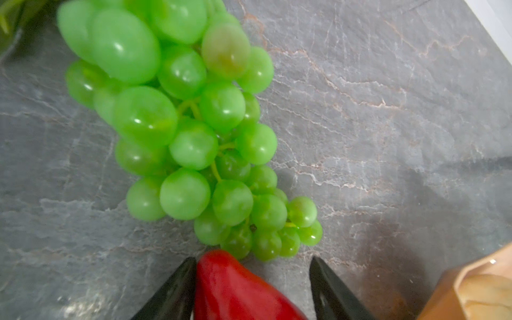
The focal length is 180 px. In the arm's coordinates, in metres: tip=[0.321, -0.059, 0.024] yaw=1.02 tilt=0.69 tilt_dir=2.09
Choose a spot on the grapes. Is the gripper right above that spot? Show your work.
Grapes: pixel (188, 132)
Where the gripper would land: (240, 252)
Gap right in the picture ≈ -0.035 m
Gap up in the picture ≈ 0.057 m
Picture right, in the arm's axes = (cos(yaw), sin(yaw)) = (cos(1.02), sin(1.02)) = (0.523, 0.852)
Picture up, in the arm's axes = (-sin(yaw), cos(yaw)) = (-0.852, 0.523)
Move = gap right × picture right + gap up × picture up = -0.035 × (0.523, 0.852) + 0.057 × (-0.852, 0.523) = (-0.067, 0.000) m
Goal = tip + move = (0.321, -0.059) + (-0.067, 0.000) = (0.254, -0.059) m
Length of the move = √((-0.067)² + 0.000²) = 0.067 m
Lined up (within 0.02 m)? 0.067 ≥ 0.02, so no
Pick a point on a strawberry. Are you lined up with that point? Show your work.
Strawberry: pixel (232, 288)
Where the gripper would land: (240, 252)
Gap right in the picture ≈ -0.017 m
Gap up in the picture ≈ 0.003 m
Picture right, in the arm's axes = (cos(yaw), sin(yaw)) = (cos(1.02), sin(1.02)) = (0.523, 0.852)
Picture up, in the arm's axes = (-sin(yaw), cos(yaw)) = (-0.852, 0.523)
Move = gap right × picture right + gap up × picture up = -0.017 × (0.523, 0.852) + 0.003 × (-0.852, 0.523) = (-0.011, -0.013) m
Goal = tip + move = (0.321, -0.059) + (-0.011, -0.013) = (0.310, -0.072) m
Length of the move = √((-0.011)² + (-0.013)²) = 0.017 m
Lined up (within 0.02 m)? 0.017 < 0.02, so yes
